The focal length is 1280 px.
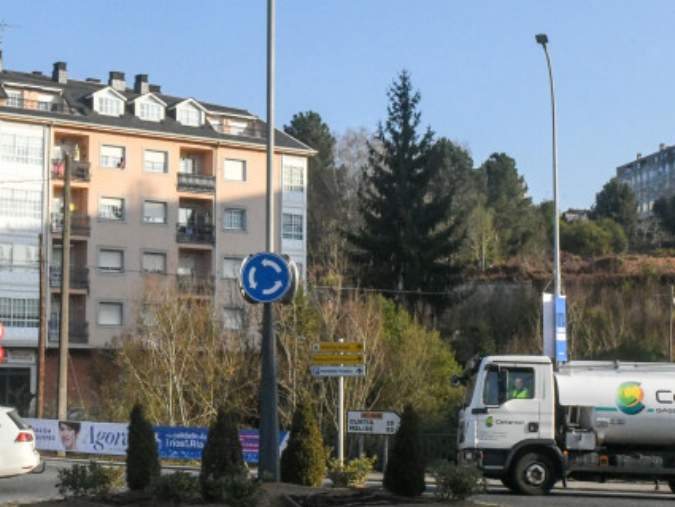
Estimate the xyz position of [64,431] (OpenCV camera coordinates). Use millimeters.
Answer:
(-7030, 4581, 32653)

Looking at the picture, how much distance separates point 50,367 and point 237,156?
16.3 metres

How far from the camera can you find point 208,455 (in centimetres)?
1380

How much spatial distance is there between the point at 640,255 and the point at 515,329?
2306 cm

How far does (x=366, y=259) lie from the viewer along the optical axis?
63.8 meters

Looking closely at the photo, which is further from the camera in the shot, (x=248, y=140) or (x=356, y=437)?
(x=248, y=140)

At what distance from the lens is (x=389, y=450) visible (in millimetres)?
15446

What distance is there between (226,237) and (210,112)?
780cm

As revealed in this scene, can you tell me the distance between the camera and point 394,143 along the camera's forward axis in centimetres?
6575

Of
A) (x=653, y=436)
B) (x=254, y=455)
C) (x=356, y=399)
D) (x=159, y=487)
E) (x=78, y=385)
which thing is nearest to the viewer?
(x=159, y=487)

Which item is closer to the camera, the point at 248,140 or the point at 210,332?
the point at 210,332

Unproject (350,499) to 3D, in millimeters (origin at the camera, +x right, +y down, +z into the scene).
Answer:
(135, 2684, 14014)

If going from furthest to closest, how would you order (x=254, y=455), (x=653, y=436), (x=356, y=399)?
1. (x=356, y=399)
2. (x=254, y=455)
3. (x=653, y=436)

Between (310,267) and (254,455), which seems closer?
(254,455)

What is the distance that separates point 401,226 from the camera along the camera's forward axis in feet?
208

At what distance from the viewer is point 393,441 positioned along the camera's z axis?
49.8 feet

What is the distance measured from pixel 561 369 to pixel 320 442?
8.86 meters

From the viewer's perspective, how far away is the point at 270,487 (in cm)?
1444

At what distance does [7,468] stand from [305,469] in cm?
714

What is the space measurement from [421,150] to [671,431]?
140 feet

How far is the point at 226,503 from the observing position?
519 inches

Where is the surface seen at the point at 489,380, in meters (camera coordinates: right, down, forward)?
(2.83, 2.37, 24.14)

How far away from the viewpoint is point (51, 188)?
6554 centimetres
